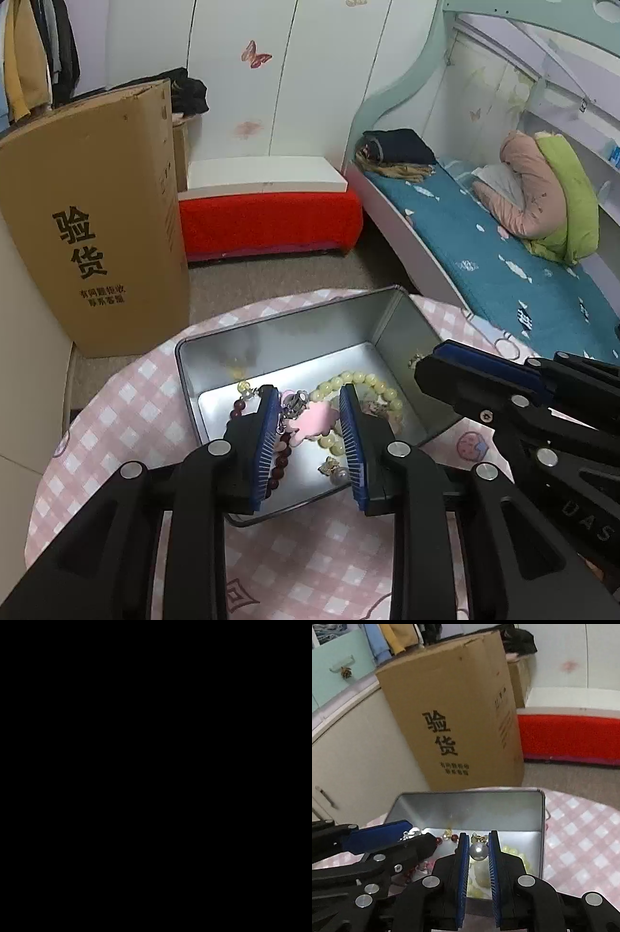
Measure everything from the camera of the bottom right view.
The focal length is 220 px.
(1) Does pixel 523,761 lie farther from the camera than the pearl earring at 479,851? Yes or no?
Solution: yes
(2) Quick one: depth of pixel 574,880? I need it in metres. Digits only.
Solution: 0.165
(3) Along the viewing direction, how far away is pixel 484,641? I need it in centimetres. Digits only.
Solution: 65.7
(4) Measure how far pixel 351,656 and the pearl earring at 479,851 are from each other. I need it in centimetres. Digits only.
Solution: 101.1
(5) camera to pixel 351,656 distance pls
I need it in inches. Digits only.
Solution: 29.7
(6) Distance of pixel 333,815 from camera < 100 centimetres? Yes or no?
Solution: yes
